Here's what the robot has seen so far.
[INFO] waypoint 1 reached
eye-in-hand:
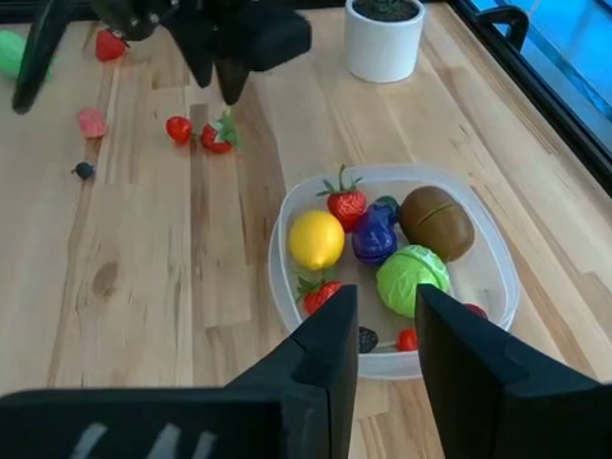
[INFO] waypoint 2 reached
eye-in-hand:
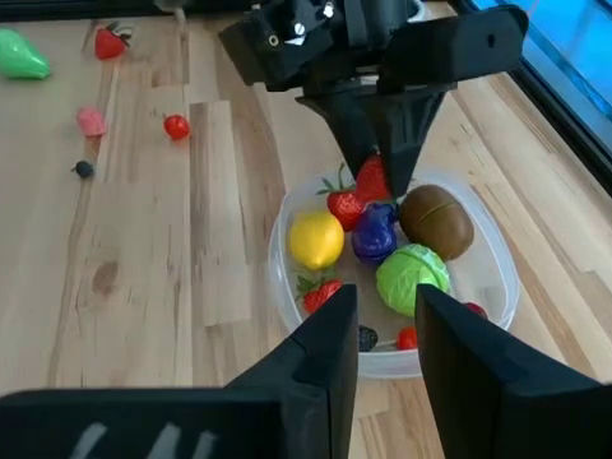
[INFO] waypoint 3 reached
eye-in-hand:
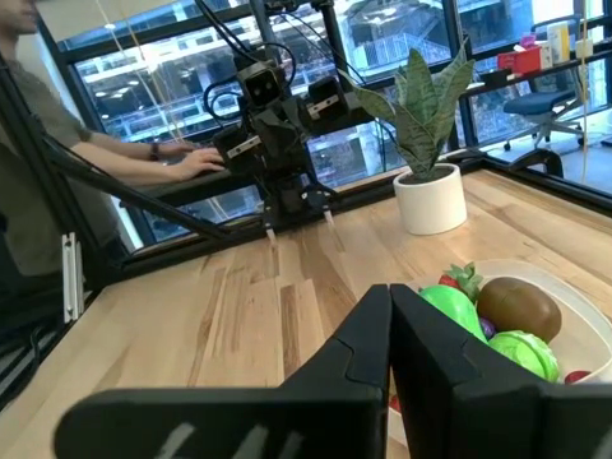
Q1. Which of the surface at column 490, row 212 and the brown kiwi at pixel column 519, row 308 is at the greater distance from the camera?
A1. The surface at column 490, row 212.

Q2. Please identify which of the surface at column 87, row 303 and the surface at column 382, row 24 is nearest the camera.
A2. The surface at column 87, row 303.

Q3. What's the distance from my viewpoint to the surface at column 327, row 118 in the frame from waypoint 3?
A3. 60.1 centimetres.

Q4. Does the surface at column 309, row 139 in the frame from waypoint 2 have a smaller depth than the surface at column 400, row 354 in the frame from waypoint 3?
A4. No.

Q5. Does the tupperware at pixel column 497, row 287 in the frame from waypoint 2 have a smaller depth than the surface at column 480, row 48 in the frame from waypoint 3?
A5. Yes.

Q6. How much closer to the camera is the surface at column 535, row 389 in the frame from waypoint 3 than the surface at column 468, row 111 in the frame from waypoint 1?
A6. 44.8 centimetres.

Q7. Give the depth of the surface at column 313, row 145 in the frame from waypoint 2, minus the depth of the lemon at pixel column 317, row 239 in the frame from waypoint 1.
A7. 13.2 centimetres.

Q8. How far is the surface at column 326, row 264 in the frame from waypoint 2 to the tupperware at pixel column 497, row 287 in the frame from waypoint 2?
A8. 14.4 centimetres.

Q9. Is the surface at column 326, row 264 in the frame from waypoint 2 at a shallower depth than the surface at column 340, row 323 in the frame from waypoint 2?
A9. No.

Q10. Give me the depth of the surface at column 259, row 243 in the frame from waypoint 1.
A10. 36.2 centimetres.

